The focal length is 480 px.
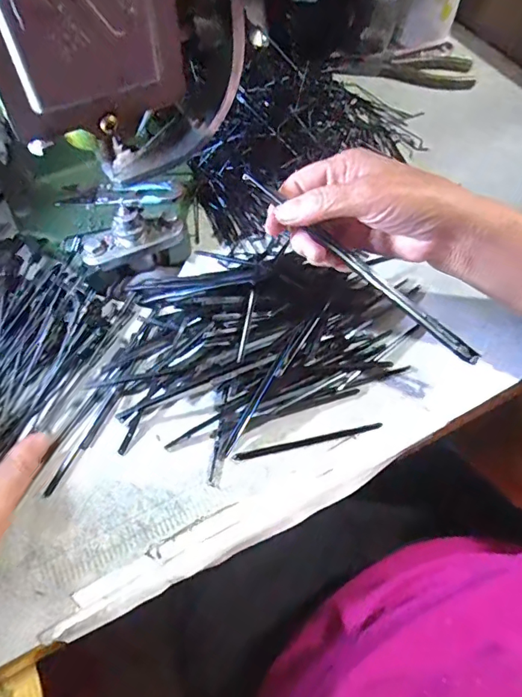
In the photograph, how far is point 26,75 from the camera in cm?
21.3

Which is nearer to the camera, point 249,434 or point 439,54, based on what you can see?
point 249,434

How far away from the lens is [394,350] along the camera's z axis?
350mm

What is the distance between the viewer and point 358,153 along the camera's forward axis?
29.9cm

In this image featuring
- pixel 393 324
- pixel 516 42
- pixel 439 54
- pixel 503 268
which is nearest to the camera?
pixel 503 268

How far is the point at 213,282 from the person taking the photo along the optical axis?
0.356 metres

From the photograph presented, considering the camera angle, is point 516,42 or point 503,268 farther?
point 516,42

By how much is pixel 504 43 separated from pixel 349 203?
0.523 m

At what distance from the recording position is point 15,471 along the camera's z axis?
10.70 inches

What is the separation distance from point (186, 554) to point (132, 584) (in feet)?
0.112

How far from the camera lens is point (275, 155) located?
41.3 cm

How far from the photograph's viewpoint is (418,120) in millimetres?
492

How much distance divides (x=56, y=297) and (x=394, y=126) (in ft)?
1.185

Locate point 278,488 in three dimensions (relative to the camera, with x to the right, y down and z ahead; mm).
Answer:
(11, 87, 298)

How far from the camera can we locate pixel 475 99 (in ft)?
1.671

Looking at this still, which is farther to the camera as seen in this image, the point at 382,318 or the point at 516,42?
the point at 516,42

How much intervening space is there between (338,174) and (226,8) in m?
0.110

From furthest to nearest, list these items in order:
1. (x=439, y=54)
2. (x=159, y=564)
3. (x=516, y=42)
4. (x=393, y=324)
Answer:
1. (x=516, y=42)
2. (x=439, y=54)
3. (x=393, y=324)
4. (x=159, y=564)

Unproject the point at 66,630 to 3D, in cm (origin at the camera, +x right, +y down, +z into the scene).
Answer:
(-10.5, 15.2, 25.8)

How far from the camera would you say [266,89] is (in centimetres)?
41.8

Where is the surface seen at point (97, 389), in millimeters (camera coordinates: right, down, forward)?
(-113, 28, 329)

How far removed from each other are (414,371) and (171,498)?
188mm

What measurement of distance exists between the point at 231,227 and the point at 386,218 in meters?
0.158
